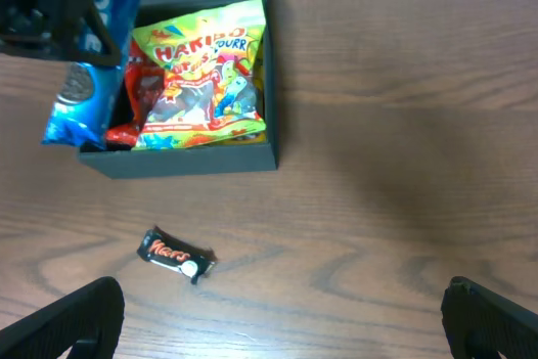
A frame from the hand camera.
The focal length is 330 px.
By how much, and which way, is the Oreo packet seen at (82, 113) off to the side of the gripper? 17.0 centimeters left
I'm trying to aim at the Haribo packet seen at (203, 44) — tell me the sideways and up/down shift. 8.4 centimeters left, 5.9 centimeters up
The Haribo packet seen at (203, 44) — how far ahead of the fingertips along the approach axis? 30.8 centimeters
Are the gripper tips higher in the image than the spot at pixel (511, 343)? yes
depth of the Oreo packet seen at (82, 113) 28.1 centimeters
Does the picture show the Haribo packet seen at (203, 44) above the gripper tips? yes
